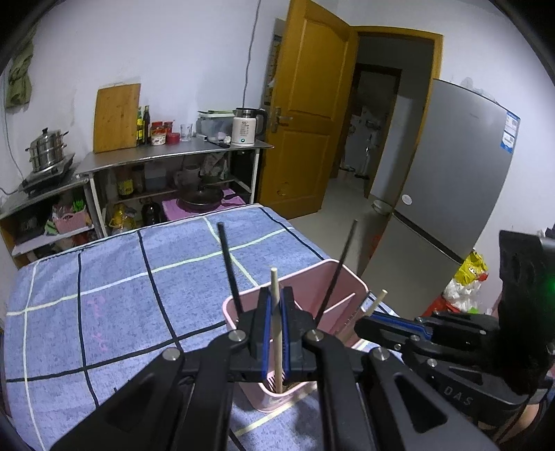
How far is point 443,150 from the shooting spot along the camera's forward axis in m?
0.690

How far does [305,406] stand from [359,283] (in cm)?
17.7

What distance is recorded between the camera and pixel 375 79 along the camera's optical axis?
7.381ft

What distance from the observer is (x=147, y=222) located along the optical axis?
1.364 metres

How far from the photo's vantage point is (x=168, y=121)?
1180 mm

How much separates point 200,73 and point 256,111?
0.572 metres

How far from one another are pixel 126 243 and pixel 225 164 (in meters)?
1.221

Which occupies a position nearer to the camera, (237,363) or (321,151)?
(237,363)

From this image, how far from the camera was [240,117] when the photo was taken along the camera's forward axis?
3.567ft

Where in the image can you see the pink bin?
(298, 290)

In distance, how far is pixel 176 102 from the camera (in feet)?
3.726

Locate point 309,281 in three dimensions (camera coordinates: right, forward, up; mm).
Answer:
(41, 243, -51)

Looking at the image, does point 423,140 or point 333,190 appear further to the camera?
point 333,190

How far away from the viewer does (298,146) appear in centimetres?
155.9

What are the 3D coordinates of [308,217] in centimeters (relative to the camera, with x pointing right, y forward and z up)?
(33.8, 208.9, 21.0)

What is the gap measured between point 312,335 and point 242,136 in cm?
126.5

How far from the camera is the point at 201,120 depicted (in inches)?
49.92

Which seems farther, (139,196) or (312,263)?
(139,196)
